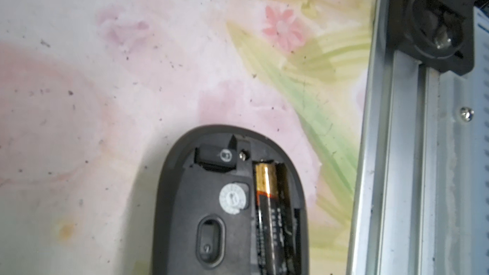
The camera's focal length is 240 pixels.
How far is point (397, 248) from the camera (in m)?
0.140
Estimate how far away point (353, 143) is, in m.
0.144
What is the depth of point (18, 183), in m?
0.091
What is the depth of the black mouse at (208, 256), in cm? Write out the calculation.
Real span ≈ 5.4 cm
Edges: (152, 255), (307, 260)
Span in pixels = √((307 - 152)² + (260 - 255)²) = 155 px
Depth = focal length × real span / span in pixels = 240 × 5.4 / 155 = 8.4 cm
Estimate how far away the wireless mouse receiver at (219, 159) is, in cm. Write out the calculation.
Real span ≈ 1.6 cm
Edges: (194, 155), (236, 162)
Span in pixels = √((236 - 194)² + (162 - 155)²) = 43 px
Depth = focal length × real span / span in pixels = 240 × 1.6 / 43 = 8.9 cm
